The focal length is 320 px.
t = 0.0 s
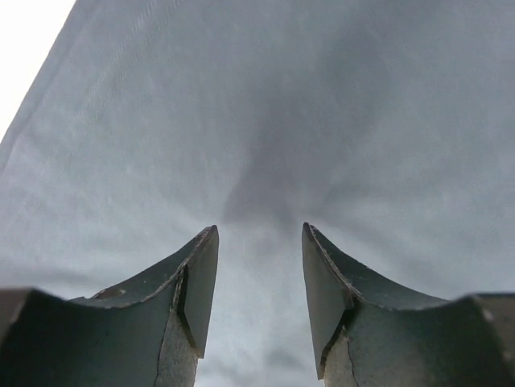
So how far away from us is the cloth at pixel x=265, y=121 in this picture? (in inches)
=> 5.6 in
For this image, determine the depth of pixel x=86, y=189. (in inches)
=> 6.7 in
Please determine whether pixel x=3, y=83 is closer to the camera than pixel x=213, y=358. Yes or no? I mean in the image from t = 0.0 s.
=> yes
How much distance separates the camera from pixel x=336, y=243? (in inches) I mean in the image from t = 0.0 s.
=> 6.7 in
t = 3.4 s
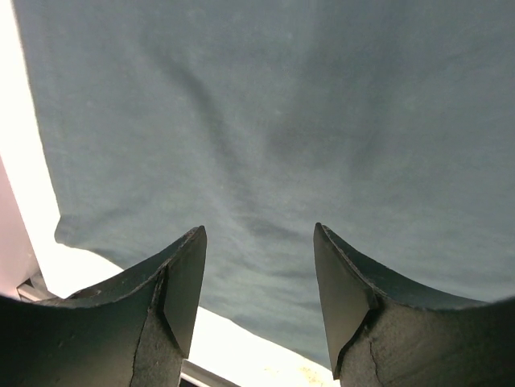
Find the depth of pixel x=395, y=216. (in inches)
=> 7.0 in
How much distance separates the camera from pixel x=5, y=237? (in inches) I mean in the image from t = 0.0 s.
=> 7.6 in
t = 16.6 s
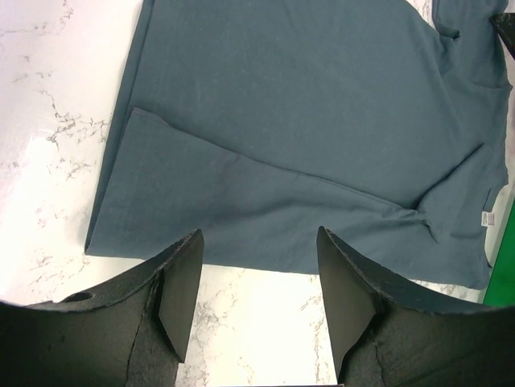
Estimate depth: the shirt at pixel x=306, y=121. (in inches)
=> 13.8 in
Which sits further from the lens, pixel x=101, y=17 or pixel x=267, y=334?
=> pixel x=267, y=334
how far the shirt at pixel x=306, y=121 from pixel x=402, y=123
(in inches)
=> 6.4 in
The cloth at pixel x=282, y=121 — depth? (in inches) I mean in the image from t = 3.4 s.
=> 6.9 in
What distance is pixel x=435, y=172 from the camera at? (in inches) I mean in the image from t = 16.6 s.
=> 18.9 in
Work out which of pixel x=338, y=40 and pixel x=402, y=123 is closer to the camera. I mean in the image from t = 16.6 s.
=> pixel x=338, y=40
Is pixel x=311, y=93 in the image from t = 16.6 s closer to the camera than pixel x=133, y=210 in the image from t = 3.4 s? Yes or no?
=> no
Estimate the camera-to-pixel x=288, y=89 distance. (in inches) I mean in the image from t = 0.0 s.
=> 5.3 in
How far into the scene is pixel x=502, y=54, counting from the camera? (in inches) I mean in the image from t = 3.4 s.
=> 5.0 in
